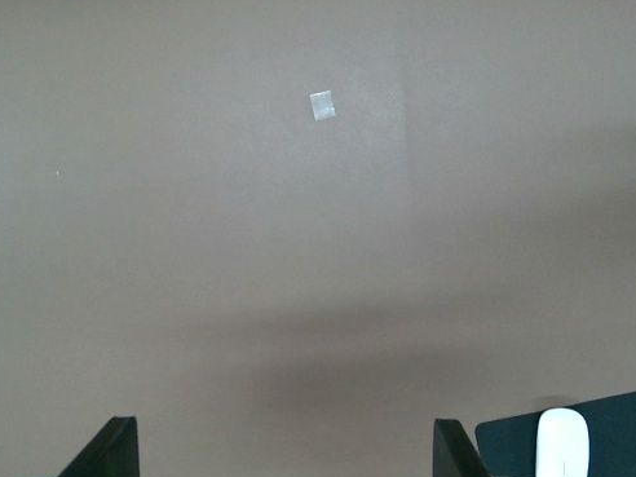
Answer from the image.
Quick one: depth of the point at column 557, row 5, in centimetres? Around 54 cm.
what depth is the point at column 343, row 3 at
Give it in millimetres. Close to 553 mm.
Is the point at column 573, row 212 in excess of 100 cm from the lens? Nope.
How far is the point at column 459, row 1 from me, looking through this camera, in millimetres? 547 mm, roughly.
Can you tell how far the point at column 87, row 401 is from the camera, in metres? Its depth is about 0.63 m.
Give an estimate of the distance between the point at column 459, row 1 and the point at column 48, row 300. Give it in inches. The distance is about 23 in.
